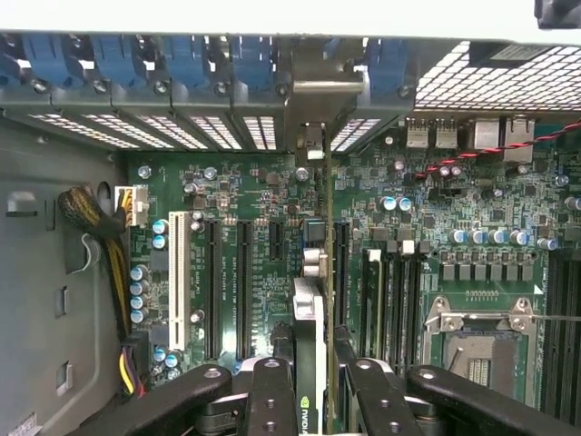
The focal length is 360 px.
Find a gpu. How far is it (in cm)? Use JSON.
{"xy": [310, 328], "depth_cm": 13.0}
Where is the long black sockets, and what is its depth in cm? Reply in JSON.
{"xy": [243, 292], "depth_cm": 23.2}
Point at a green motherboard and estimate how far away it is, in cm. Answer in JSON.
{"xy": [262, 183], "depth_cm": 23.1}
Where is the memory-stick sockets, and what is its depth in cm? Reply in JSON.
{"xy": [390, 299], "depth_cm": 23.4}
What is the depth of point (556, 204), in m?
0.23
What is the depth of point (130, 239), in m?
0.23
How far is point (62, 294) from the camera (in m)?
0.17
